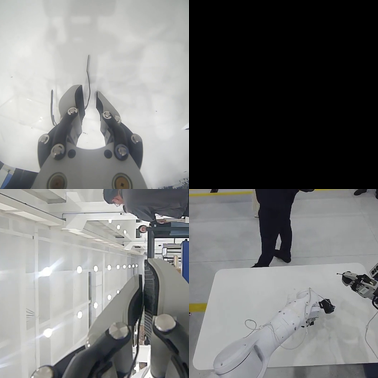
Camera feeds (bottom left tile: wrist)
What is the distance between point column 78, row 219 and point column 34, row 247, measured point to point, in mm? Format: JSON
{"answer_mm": 1119}
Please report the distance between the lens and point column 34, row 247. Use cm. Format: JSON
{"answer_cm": 399.9}
